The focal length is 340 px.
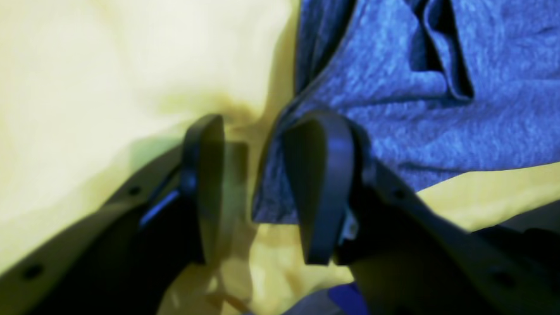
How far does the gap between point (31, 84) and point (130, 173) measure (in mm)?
37

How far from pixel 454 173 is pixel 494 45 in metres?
0.065

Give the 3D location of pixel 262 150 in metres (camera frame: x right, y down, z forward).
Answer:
(-0.007, -0.002, 0.133)

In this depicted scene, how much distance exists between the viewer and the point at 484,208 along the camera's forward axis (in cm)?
21.9

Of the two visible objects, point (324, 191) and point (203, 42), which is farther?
point (203, 42)

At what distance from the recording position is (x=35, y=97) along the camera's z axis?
3.74 inches

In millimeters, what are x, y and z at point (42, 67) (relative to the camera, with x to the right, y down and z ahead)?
(-66, -25, 94)

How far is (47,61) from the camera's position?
0.094 meters

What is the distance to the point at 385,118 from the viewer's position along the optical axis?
147 millimetres

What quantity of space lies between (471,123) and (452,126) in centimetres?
1.5

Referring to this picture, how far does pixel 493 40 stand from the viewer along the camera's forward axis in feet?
0.529

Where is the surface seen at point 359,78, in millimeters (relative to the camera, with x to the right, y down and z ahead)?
(28, -28, 124)

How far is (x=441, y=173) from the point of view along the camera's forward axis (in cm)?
18.1

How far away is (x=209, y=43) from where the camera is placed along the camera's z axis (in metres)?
0.114

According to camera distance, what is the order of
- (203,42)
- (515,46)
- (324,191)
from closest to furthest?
(324,191) → (203,42) → (515,46)

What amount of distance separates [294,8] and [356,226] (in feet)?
0.268

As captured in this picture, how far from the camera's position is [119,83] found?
0.342 ft

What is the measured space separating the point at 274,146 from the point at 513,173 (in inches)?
7.10

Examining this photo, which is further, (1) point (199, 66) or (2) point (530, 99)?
(2) point (530, 99)

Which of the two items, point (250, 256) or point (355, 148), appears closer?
point (355, 148)

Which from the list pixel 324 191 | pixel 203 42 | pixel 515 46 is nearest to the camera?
pixel 324 191

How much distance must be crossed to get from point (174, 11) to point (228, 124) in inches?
1.59

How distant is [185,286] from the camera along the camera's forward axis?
0.130 meters
